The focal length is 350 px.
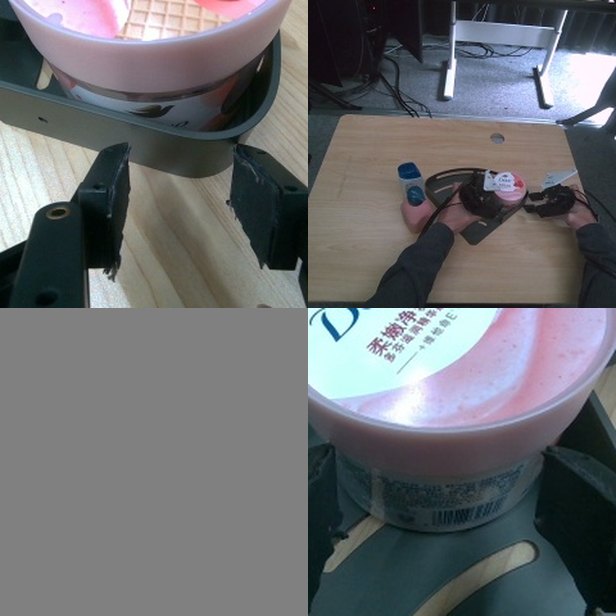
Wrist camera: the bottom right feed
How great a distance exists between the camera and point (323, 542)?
78 millimetres

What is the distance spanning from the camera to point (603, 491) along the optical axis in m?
0.08

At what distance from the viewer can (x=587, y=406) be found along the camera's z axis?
0.12 meters

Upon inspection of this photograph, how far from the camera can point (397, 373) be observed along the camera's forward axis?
0.08 m

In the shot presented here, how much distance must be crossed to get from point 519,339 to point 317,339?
5.1 centimetres

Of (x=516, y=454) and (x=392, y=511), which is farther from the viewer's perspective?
(x=392, y=511)

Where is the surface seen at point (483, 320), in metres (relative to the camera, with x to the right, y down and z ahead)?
(0.005, -0.037, 0.093)

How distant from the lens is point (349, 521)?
0.442 feet

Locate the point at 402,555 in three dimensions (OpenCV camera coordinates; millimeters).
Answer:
(-22, 35, 131)

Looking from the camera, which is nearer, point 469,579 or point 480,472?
point 480,472

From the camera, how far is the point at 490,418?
78 mm

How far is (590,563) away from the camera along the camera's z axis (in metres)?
0.08

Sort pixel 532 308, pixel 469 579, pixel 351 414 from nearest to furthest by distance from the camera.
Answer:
pixel 351 414, pixel 532 308, pixel 469 579

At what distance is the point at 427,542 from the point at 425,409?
7.0cm

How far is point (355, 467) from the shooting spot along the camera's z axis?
0.09 meters

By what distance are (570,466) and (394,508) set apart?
0.160 feet

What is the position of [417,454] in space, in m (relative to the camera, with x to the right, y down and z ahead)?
(-0.011, -0.002, 0.082)

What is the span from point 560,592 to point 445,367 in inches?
3.54

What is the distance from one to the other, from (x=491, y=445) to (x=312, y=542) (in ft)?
0.15

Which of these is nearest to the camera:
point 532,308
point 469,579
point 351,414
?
point 351,414

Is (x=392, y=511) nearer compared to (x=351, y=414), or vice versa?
(x=351, y=414)

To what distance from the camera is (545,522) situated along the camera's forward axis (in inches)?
3.87
